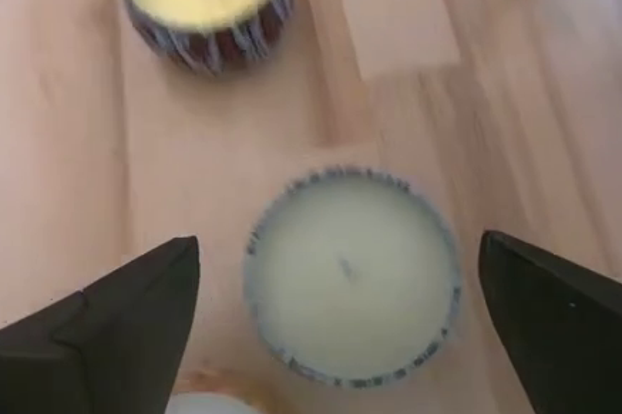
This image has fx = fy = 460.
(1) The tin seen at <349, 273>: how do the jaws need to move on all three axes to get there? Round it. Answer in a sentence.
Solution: My fingers reach the tin seen at <349, 273> once I move 0 centimeters to the right, 2 centimeters down and 2 centimeters forward.
